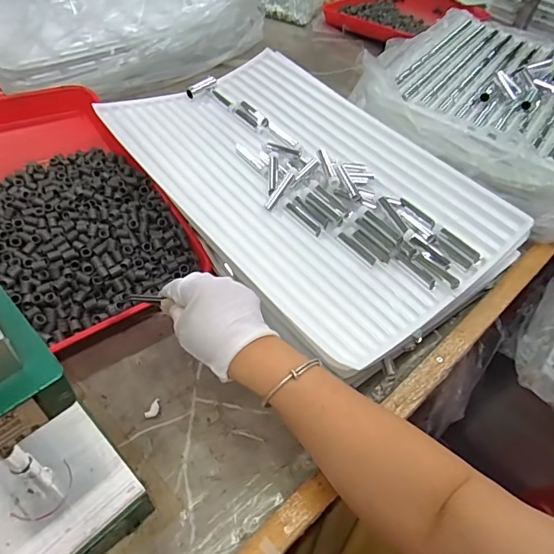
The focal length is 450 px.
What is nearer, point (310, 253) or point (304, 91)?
point (310, 253)

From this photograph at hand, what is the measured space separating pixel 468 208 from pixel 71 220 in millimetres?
492

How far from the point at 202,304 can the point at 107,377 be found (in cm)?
17.6

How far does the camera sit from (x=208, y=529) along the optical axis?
16.06 inches

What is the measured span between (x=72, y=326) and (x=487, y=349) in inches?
24.91

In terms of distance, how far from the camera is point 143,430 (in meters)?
0.456

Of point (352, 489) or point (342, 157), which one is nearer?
point (352, 489)

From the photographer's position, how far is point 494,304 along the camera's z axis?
58.0cm

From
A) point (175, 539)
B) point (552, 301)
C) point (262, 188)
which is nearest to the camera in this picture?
point (175, 539)

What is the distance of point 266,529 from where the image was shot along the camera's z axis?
39.3 centimetres

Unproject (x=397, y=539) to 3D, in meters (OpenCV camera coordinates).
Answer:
(0.090, 0.197, 0.336)

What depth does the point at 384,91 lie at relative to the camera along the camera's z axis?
2.268 feet

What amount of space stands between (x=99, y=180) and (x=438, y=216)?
17.51 inches

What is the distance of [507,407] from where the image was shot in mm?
899

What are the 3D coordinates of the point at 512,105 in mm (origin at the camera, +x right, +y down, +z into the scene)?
(381, -277, 725)

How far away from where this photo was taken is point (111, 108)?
24.35 inches

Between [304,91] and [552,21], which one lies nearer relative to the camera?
[304,91]

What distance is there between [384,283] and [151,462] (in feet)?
0.995

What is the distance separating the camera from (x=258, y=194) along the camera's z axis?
56.1 cm

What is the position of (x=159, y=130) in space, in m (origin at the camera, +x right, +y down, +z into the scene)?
(-0.162, -0.202, 0.617)

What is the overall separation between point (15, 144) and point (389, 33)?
32.49 inches

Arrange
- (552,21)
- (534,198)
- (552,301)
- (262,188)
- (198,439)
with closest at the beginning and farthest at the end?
1. (198,439)
2. (262,188)
3. (534,198)
4. (552,301)
5. (552,21)

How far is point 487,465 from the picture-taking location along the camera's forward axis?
1.007 metres
